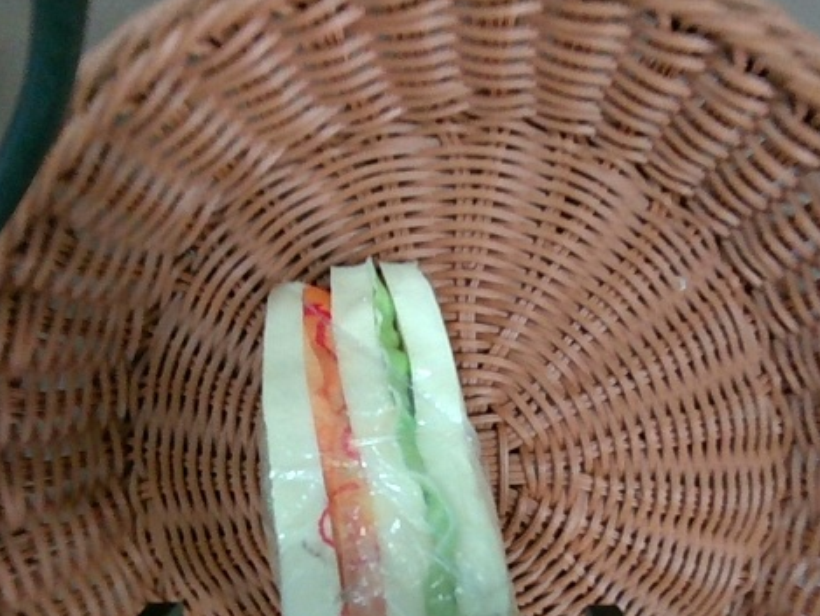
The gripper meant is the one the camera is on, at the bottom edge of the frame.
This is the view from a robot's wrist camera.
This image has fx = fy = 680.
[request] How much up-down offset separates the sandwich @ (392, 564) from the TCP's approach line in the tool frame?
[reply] 21 mm up
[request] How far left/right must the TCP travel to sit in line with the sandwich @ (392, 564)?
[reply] 2 mm right
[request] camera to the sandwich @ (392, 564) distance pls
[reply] 141 mm
